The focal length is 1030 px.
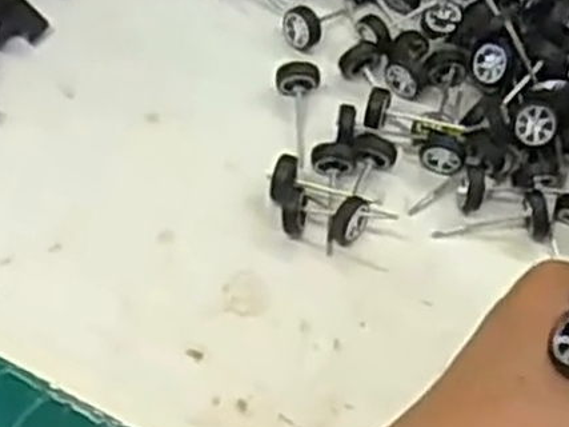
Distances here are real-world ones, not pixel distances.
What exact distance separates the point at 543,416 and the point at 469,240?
167mm

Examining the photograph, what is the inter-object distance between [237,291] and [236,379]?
3.9cm

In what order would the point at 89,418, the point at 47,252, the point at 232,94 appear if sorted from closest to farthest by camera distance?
the point at 89,418, the point at 47,252, the point at 232,94

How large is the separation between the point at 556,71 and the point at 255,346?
178 millimetres

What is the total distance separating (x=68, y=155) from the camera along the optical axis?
1.483ft

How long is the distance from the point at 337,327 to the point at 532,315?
126 mm

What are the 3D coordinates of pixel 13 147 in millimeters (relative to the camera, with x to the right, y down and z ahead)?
(-120, -29, 452)

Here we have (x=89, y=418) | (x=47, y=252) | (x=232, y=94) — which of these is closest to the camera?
(x=89, y=418)

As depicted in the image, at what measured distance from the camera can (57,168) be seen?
1.470 feet

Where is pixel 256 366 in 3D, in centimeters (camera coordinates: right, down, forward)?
(-1.1, 6.0, 40.1)

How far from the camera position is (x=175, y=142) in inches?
18.08

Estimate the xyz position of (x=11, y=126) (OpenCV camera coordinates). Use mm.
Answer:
(-122, -39, 458)

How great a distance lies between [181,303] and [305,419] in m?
0.070

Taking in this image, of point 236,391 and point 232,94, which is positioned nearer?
point 236,391

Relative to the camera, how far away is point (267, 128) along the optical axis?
0.461 metres

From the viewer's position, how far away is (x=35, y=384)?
1.278 ft

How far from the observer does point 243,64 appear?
0.478m

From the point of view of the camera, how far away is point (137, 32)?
49.1 cm

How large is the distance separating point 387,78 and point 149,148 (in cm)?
11.3

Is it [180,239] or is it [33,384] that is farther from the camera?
[180,239]

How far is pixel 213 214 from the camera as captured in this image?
43.7cm

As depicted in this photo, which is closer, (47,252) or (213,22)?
(47,252)

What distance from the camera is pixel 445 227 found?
1.449ft
